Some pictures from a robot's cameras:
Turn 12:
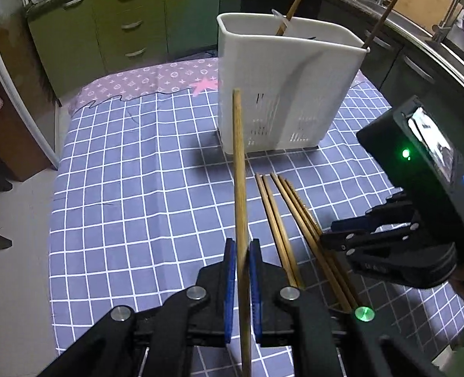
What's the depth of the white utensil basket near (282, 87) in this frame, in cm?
21.2 centimetres.
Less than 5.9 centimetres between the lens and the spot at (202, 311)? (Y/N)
N
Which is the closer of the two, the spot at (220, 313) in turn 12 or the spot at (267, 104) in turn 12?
The spot at (220, 313) in turn 12 is the nearer one.
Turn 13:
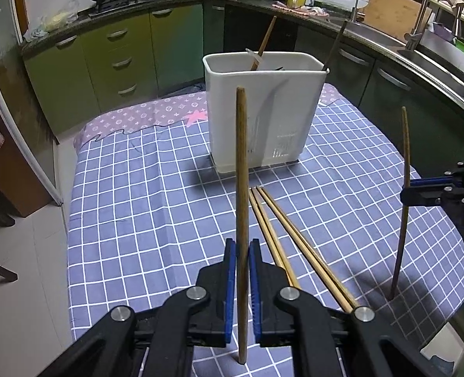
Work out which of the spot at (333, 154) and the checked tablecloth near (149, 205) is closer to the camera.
The checked tablecloth near (149, 205) is nearer the lens.
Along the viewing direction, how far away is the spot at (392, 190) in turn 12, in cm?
That's 28.9 centimetres.
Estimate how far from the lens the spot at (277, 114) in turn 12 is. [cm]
Estimated at 24.7 centimetres.
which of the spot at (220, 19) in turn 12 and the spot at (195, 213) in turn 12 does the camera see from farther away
It would be the spot at (195, 213) in turn 12.
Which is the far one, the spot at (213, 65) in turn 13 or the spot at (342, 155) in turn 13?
The spot at (342, 155) in turn 13 is farther.
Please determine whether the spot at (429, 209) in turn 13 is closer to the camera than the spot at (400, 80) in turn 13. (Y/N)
Y
